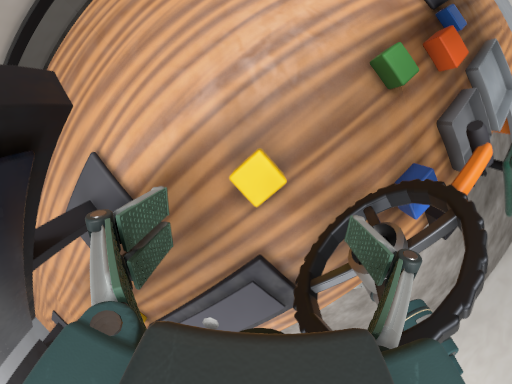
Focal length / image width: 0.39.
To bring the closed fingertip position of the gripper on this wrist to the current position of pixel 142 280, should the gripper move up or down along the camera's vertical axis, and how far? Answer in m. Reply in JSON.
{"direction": "down", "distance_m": 0.036}

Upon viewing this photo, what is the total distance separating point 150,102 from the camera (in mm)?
290

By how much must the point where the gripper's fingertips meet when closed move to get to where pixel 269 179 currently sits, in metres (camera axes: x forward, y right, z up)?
(0.099, 0.016, 0.046)

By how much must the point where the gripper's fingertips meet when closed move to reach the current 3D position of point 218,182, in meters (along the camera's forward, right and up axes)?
(0.154, -0.064, 0.045)

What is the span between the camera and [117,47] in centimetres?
25.5

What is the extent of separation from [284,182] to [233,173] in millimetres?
71

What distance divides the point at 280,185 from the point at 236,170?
63 mm

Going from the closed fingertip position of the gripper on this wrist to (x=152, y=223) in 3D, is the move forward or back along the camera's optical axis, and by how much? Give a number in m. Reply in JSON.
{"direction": "back", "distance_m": 0.031}

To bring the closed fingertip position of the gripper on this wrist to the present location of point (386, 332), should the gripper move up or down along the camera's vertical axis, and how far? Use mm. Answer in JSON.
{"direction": "down", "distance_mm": 28}

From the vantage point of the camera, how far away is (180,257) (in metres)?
0.373

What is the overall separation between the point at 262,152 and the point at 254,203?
0.072m

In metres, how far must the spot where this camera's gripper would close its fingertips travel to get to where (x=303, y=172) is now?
0.174

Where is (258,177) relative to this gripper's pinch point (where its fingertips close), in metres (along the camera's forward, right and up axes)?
(0.098, 0.001, 0.049)

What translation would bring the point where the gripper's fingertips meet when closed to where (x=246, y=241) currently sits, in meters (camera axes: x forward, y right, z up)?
(0.183, -0.020, -0.060)

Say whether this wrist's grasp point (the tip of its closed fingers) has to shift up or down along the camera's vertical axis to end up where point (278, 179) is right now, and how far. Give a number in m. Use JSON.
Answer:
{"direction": "up", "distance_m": 0.046}

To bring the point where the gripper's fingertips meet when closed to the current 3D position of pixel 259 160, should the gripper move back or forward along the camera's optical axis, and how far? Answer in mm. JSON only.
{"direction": "forward", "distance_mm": 92}

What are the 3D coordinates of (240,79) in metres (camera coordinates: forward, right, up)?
(0.279, -0.024, 0.175)

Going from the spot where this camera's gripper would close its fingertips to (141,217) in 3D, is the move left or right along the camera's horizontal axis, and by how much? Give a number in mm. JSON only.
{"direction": "left", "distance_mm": 84}

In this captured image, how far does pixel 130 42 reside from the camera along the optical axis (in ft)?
0.834

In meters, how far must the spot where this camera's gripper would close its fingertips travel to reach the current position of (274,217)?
0.171
